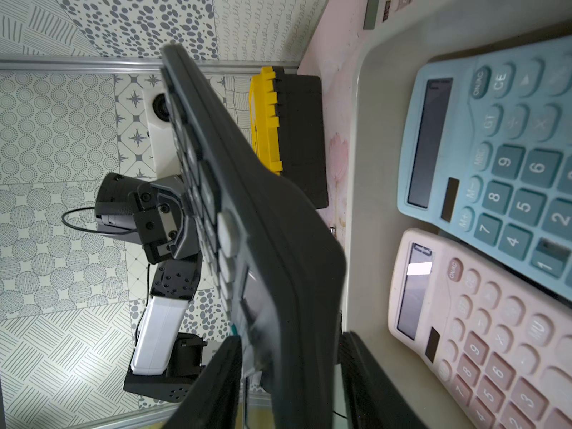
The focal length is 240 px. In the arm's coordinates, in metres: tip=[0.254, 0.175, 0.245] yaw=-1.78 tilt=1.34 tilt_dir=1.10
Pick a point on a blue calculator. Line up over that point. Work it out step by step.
Blue calculator: at (517, 161)
Spot straight below the gripper: (564, 297)
Error right in the picture: about -0.029 m
Error up in the picture: about 0.066 m
Picture right, in the arm's axes = (cos(yaw), sin(yaw)) = (cos(-1.78), sin(-1.78)) = (-0.208, -0.978)
Picture up, in the arm's axes = (-sin(yaw), cos(yaw)) = (0.978, -0.208)
Move = error right * picture right + error up * picture up = -0.029 * (-0.208, -0.978) + 0.066 * (0.978, -0.208) = (0.071, 0.015) m
Goal = tip + move = (0.254, 0.175) + (0.071, 0.015) = (0.325, 0.190) m
Length of the move = sqrt(0.071^2 + 0.015^2) = 0.073 m
Lined up to begin with (within 0.02 m)? 0.073 >= 0.02, so no
